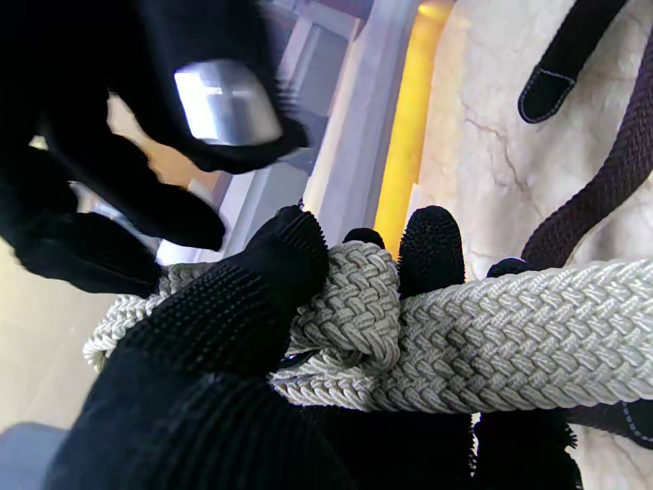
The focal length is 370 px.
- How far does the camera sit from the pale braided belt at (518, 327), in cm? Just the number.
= 8.8
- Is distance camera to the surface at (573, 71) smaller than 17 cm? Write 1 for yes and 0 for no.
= 0
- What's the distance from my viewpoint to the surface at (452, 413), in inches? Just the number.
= 3.8
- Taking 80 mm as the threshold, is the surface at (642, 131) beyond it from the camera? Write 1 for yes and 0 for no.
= 1
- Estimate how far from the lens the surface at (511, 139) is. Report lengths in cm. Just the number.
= 34.7
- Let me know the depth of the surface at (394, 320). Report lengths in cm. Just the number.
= 9.5
